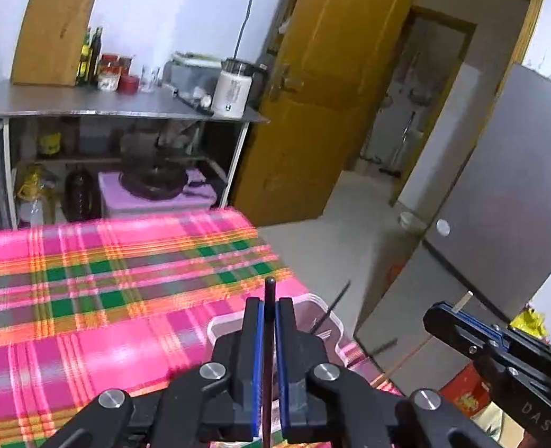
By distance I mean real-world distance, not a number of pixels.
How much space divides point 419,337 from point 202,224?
1038mm

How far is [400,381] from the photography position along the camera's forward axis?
4.338 feet

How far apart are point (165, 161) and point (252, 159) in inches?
17.47

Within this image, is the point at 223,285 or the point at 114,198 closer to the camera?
the point at 223,285

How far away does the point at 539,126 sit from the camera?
760 mm

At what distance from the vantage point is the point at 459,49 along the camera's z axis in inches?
99.74

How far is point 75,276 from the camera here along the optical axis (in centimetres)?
44.4

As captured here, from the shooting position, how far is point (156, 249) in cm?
56.5

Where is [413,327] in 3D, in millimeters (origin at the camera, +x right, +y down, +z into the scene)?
(581, 434, 1233)

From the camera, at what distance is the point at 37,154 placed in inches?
45.40

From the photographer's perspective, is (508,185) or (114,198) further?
(114,198)

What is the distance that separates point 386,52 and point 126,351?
2035 mm

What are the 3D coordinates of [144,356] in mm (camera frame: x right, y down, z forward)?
(-173, 176, 383)

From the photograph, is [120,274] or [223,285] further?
[223,285]

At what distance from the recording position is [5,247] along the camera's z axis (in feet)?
1.378

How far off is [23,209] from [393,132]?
3.815 meters

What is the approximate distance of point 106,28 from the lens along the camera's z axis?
1136 mm

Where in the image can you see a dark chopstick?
(269, 329)
